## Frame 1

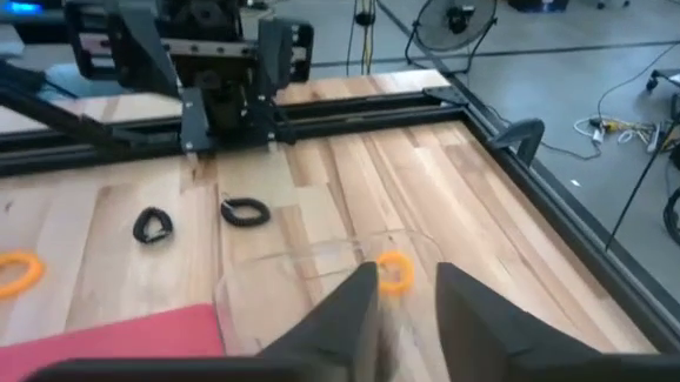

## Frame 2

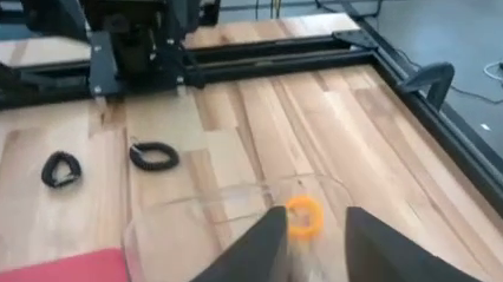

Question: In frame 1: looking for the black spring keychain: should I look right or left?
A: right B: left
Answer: B

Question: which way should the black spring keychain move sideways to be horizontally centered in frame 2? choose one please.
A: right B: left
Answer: A

